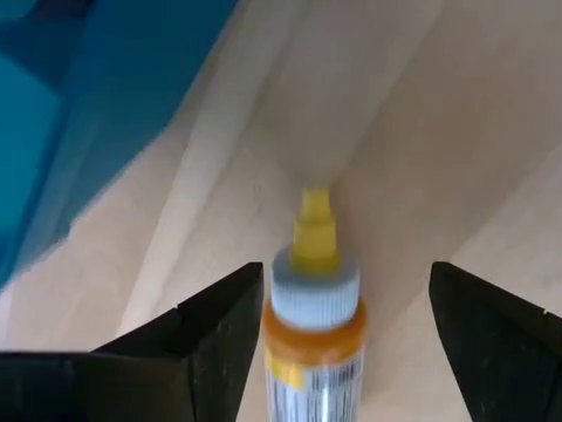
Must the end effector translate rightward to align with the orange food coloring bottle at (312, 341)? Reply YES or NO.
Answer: NO
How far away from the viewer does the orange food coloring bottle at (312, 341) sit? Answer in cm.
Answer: Close to 11 centimetres.
